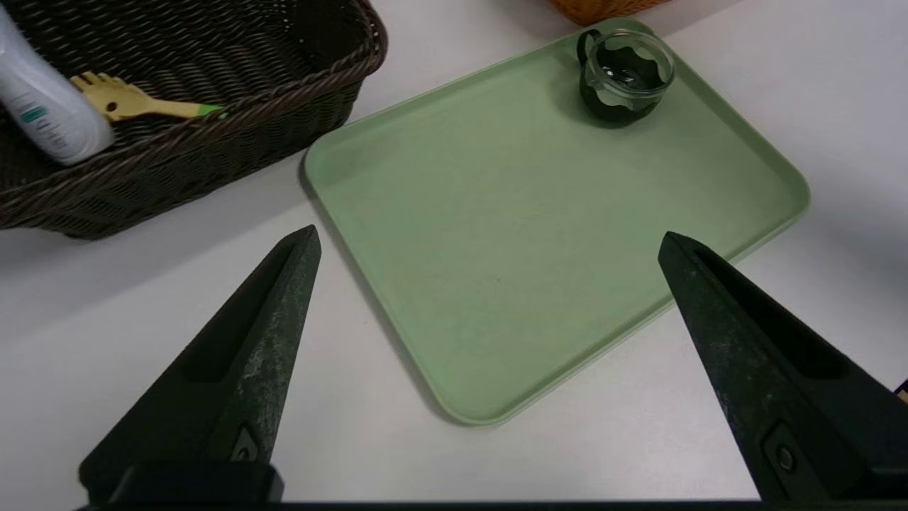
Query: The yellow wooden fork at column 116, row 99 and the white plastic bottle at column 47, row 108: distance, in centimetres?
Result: about 6.3 centimeters
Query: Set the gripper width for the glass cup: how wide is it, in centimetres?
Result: about 8.3 centimeters
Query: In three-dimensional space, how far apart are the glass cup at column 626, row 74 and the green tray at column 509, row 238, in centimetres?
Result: about 19.9 centimeters
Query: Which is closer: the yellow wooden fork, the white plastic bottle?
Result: the white plastic bottle
